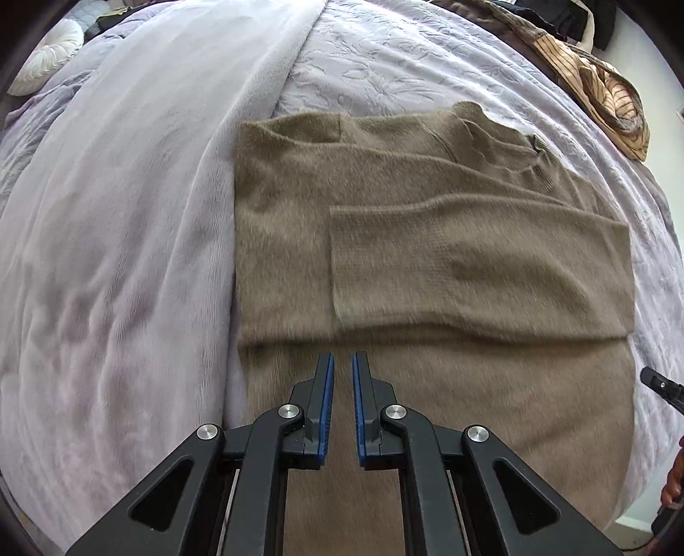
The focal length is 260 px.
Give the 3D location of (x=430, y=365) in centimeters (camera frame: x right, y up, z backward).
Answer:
(5.3, -4.6, -14.7)

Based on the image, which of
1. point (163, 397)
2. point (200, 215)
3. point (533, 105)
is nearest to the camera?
point (163, 397)

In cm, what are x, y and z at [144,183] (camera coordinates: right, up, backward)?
(-16.2, 8.6, -15.8)

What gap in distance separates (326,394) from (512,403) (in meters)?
0.141

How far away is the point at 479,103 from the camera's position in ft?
0.684

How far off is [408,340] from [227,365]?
10.8cm

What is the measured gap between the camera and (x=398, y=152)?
18.3cm

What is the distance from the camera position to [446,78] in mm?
214

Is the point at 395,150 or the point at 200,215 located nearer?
the point at 200,215

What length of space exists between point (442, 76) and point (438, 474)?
1.138 ft

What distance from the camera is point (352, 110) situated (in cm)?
19.6

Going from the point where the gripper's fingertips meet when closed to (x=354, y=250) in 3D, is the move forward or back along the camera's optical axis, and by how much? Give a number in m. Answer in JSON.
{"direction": "forward", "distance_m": 0.030}

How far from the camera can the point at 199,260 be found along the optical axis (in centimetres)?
15.0

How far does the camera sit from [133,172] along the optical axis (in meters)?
0.157

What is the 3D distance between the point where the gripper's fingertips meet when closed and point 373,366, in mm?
25

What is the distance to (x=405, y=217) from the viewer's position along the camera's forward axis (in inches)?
6.65

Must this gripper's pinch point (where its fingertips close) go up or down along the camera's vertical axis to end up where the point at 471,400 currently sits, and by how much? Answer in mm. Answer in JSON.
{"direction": "down", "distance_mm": 36}

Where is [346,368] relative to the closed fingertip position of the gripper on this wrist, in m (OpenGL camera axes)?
(0.003, -0.010, -0.015)

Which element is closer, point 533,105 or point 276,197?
point 276,197

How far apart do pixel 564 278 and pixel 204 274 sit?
27.7cm

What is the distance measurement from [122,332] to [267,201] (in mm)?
142

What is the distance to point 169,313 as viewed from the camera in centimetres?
14.2

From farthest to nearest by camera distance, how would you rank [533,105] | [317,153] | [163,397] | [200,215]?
[533,105] → [317,153] → [200,215] → [163,397]

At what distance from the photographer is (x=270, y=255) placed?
156 millimetres

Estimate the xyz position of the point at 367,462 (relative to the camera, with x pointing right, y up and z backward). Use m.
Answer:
(0.007, -0.049, -0.063)

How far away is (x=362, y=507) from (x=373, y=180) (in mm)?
219

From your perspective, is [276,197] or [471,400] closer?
[471,400]
